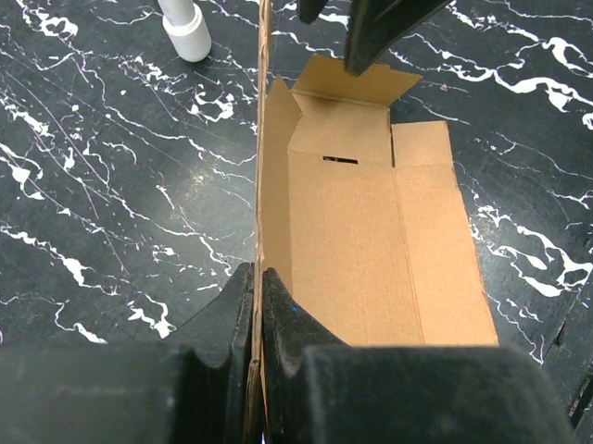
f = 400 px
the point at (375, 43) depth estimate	24.4 cm
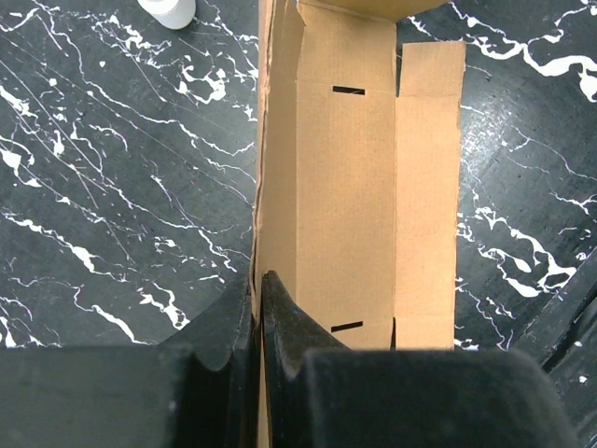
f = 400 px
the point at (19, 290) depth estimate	35.8 cm
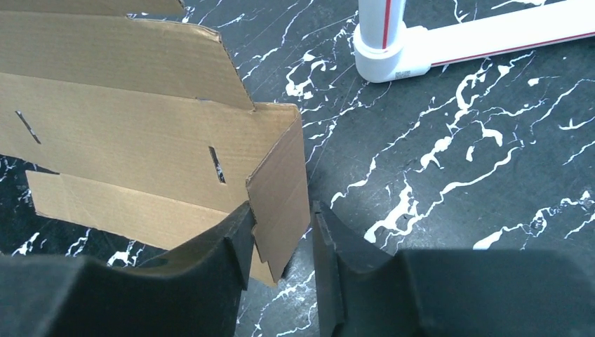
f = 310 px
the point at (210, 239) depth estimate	9.4 cm
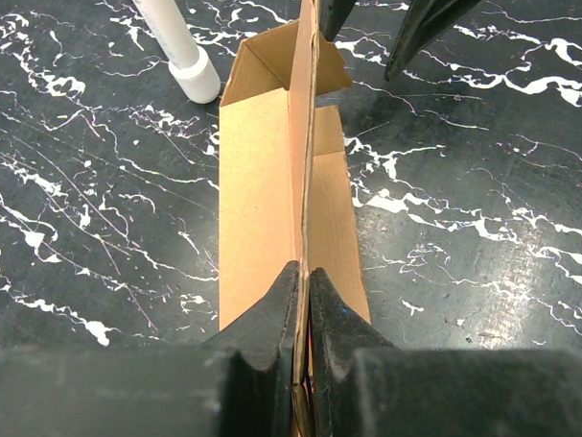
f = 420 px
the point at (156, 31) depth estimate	30.5 cm
